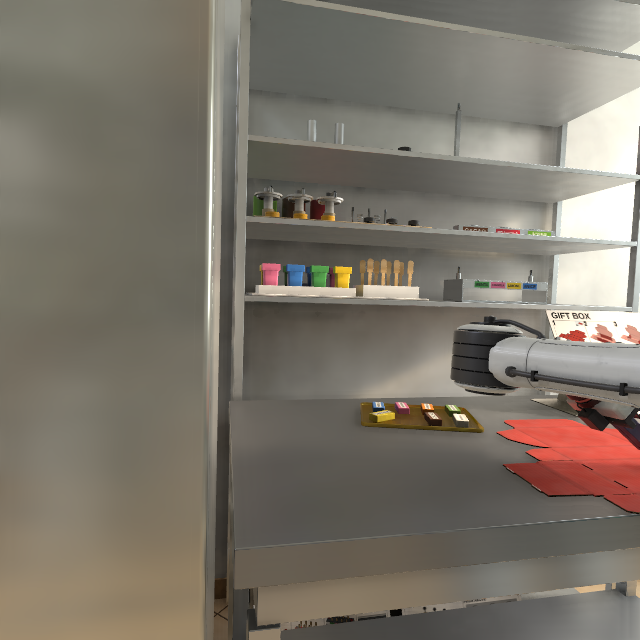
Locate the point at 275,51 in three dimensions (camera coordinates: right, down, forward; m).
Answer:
(-0.129, -0.776, 1.298)

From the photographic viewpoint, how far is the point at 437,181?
5.025ft

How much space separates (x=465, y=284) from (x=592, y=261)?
2.624 feet

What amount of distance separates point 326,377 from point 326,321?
0.21 m

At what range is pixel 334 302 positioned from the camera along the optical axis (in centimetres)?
124.9

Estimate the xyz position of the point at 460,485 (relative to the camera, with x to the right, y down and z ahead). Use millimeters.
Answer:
(220, 259, 705)

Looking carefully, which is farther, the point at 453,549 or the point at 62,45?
the point at 453,549

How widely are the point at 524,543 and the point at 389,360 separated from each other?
1151 millimetres

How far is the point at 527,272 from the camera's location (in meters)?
1.83

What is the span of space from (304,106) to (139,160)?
4.257 feet

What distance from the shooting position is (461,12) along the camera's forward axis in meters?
1.33

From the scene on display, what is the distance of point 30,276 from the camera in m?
0.45

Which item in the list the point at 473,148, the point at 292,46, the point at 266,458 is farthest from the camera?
the point at 473,148

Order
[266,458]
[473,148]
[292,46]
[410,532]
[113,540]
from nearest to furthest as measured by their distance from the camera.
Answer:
[113,540] < [410,532] < [266,458] < [292,46] < [473,148]

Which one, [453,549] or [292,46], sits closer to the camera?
[453,549]

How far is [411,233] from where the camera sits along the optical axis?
1311mm

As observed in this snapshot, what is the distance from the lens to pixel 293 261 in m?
1.63

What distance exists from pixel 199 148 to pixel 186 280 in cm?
13.9

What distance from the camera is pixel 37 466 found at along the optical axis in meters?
0.46

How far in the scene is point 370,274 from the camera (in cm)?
133.7

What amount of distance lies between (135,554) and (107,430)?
140 millimetres

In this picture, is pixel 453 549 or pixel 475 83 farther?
pixel 475 83

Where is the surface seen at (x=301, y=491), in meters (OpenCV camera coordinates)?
(-0.027, 0.254, 0.665)
